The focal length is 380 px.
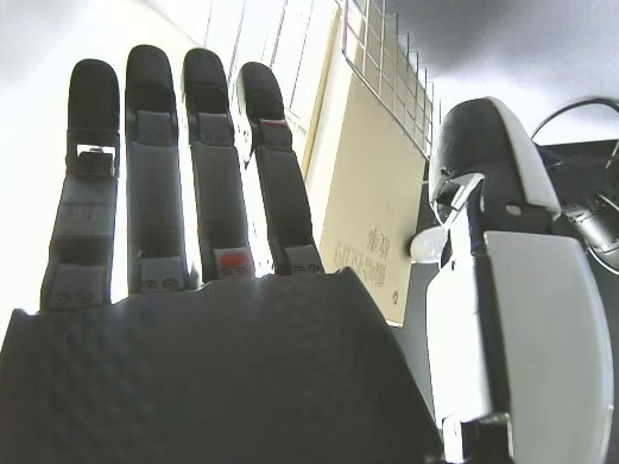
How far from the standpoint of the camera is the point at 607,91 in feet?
1.267

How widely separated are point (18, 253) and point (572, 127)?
596 millimetres

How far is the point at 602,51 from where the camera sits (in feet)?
1.070

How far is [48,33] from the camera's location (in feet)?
0.895

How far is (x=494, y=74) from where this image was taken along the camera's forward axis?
0.381 metres

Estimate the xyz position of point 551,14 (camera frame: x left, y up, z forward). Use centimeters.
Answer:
(-19.3, 17.3, 29.1)

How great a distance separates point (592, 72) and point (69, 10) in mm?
472

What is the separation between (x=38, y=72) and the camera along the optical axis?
0.882 feet

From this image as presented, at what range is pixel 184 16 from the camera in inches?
13.78

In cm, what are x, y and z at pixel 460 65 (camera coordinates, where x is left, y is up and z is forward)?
(-15.0, 16.5, 37.2)

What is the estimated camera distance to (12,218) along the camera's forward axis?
259 millimetres

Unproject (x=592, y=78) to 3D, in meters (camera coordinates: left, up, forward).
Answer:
(-0.282, 0.153, 0.366)

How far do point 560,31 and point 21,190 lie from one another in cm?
44.4

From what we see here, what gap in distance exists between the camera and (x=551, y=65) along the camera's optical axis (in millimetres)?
355

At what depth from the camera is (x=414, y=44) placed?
34.9 cm

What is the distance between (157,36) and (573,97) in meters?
0.437
